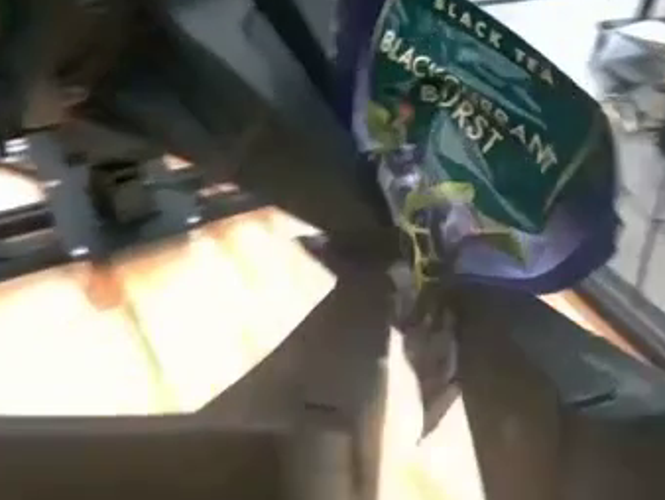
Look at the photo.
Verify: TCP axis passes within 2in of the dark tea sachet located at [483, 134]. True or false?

true

